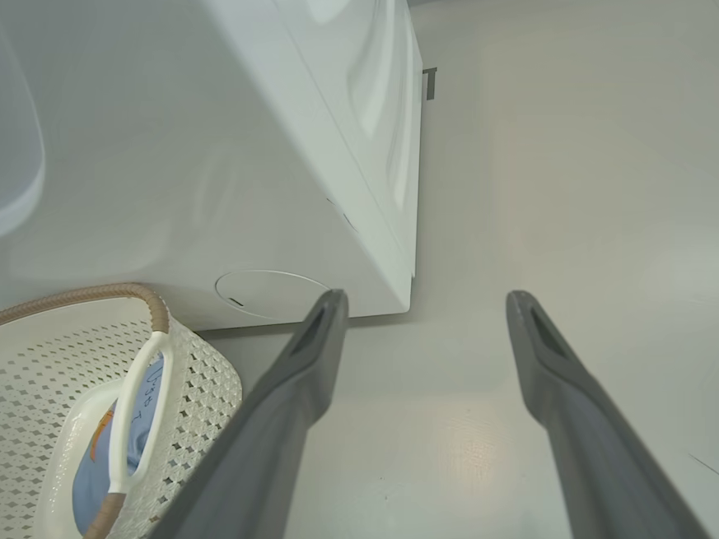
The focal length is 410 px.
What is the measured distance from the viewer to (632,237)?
0.38 m

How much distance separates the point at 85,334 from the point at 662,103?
70.8cm

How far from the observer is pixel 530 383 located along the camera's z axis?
0.281ft

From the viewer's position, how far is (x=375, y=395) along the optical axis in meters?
0.39

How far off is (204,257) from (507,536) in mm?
318

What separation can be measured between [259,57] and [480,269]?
0.30m

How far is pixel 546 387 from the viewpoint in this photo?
0.256 ft

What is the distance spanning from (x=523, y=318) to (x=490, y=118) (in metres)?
0.54

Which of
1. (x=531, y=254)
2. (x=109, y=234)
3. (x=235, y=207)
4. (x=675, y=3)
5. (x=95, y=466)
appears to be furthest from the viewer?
(x=675, y=3)

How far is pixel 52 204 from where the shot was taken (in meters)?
0.29

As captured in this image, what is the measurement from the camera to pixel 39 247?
0.34 metres

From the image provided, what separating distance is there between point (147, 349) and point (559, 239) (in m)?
0.39

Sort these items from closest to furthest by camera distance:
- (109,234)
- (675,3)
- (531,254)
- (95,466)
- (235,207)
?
(235,207) < (109,234) < (95,466) < (531,254) < (675,3)

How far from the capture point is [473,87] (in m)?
0.62

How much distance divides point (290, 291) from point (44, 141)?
19.0 centimetres

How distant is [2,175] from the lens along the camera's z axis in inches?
11.85

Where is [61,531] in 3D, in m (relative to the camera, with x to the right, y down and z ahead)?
(-0.305, 0.268, 0.418)

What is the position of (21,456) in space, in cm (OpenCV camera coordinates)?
(-36.0, 20.0, 44.7)

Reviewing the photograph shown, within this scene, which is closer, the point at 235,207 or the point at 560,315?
the point at 235,207

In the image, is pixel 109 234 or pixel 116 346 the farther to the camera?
pixel 116 346

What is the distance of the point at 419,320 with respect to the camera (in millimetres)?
415

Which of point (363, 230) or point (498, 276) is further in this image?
point (498, 276)

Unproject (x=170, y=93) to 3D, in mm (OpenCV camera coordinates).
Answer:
(-92, -86, 214)
